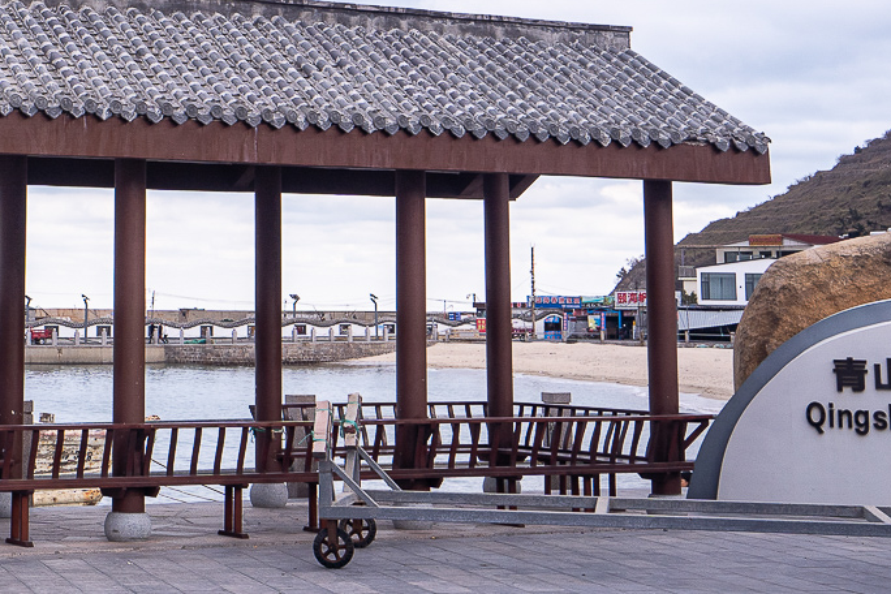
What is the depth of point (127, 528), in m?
9.805
